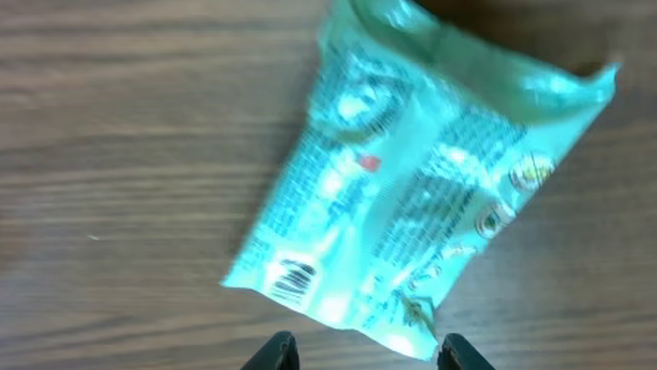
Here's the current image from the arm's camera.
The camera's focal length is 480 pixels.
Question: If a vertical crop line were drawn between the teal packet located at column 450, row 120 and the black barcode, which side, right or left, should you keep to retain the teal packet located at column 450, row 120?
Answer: right

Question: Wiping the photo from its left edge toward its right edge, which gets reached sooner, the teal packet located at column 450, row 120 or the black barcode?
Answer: the black barcode

